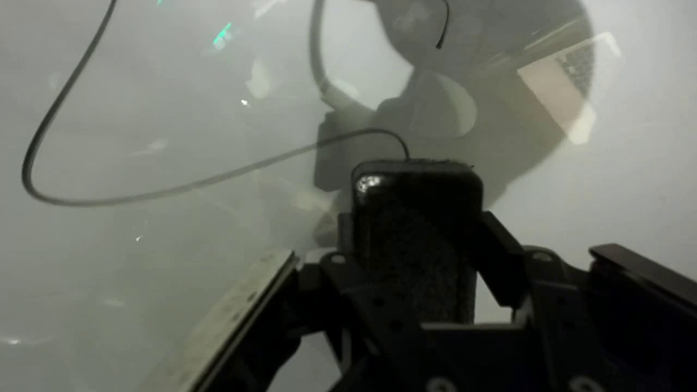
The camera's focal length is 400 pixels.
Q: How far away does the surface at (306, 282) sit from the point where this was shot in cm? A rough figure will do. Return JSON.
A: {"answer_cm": 12}
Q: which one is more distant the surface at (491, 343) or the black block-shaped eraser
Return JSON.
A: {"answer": "black block-shaped eraser"}
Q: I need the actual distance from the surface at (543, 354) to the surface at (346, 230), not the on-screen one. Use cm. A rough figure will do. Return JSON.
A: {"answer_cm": 8}
